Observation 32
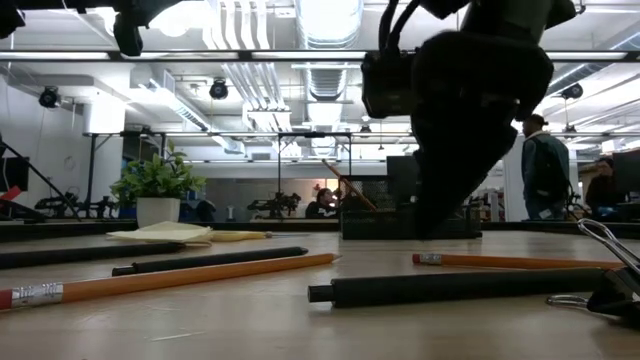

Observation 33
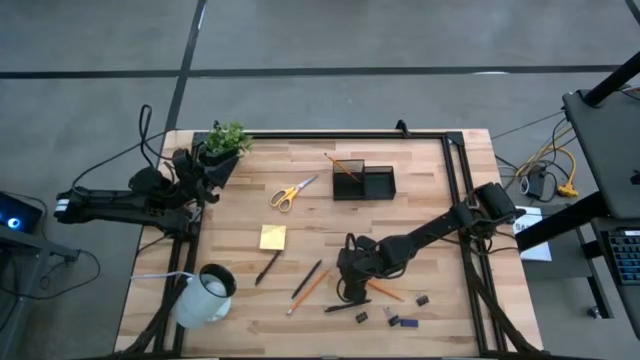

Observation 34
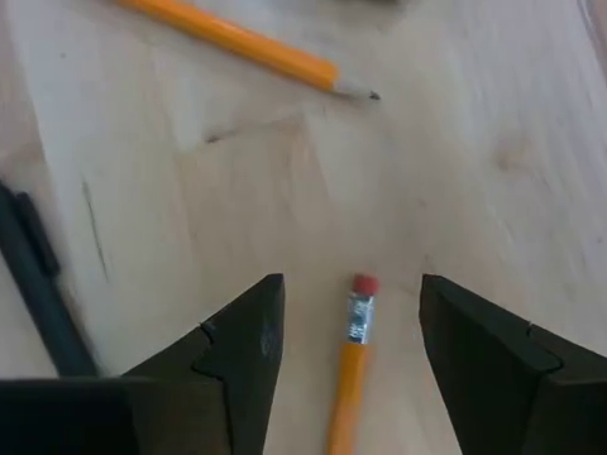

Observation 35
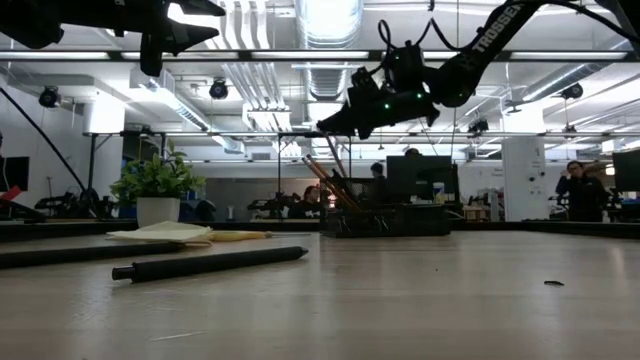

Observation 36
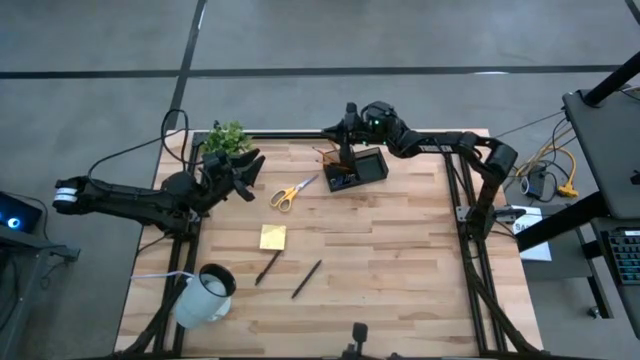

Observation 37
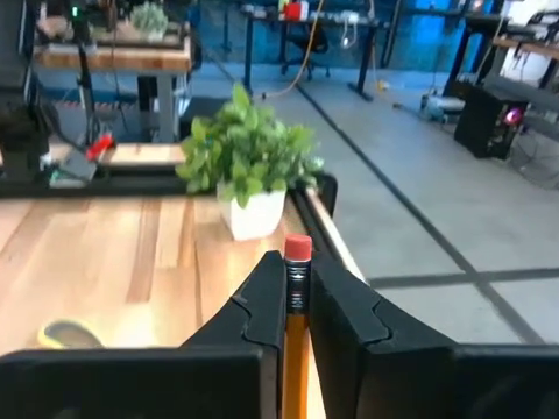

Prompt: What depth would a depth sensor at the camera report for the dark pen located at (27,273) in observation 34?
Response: 136 mm

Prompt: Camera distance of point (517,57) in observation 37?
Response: 3154 mm

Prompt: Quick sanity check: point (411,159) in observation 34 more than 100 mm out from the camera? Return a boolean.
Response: True

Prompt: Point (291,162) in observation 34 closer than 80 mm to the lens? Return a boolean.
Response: False

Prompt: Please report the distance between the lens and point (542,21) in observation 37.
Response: 3152 mm

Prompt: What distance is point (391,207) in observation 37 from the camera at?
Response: 2253 mm

